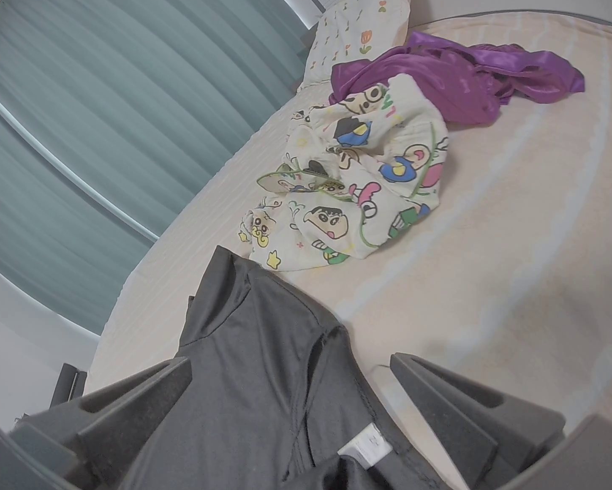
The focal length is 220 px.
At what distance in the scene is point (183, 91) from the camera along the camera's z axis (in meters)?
1.032

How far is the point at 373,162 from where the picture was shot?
197mm

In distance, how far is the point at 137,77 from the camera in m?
0.875

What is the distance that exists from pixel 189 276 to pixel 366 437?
1.444 feet

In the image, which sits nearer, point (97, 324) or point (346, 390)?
point (346, 390)

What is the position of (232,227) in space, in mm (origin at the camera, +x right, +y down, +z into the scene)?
(-151, -37, 431)

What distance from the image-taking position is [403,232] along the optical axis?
18.8 cm

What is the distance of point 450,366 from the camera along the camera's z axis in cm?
11.1

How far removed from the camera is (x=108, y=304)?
1520mm

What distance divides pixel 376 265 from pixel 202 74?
149.7cm

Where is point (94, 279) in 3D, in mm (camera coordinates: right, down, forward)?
(-1796, 291, 1355)

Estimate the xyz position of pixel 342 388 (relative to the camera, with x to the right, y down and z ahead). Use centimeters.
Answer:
(2.7, 9.9, 13.5)

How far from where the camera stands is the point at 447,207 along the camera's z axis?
0.173 meters

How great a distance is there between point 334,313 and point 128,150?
5.222 feet

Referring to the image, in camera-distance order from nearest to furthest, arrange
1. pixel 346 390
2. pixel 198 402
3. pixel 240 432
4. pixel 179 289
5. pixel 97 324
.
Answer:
pixel 346 390 → pixel 240 432 → pixel 198 402 → pixel 179 289 → pixel 97 324

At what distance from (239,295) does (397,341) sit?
0.639 ft

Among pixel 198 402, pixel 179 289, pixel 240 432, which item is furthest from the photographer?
pixel 179 289

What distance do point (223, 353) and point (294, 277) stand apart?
0.397 feet

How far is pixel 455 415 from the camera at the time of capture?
4.7cm

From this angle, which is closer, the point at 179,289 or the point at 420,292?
the point at 420,292

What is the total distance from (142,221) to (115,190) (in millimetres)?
292

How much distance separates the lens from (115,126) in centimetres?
95.7

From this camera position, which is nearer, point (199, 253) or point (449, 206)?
point (449, 206)
